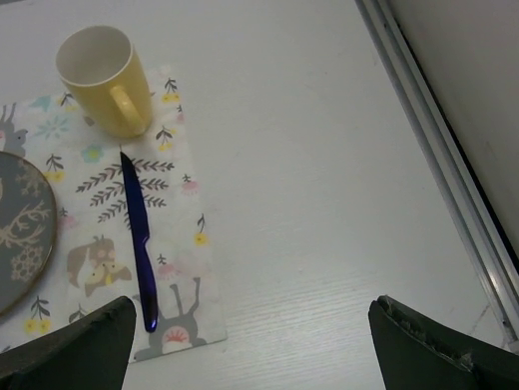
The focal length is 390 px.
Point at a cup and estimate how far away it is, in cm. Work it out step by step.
Location: (99, 69)
Endpoints: (75, 97), (142, 68)
Size in pixels = sqrt((142 - 75)^2 + (97 - 68)^2) = 73 px
Physical size ≈ 7.2 cm
Distance = focal length * physical size / size in pixels = 390 * 7.2 / 73 = 38.5 cm
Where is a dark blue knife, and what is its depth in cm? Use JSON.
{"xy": [137, 212], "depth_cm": 42.8}
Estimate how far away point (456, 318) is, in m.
0.382
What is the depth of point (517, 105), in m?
0.385
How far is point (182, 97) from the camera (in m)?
0.483
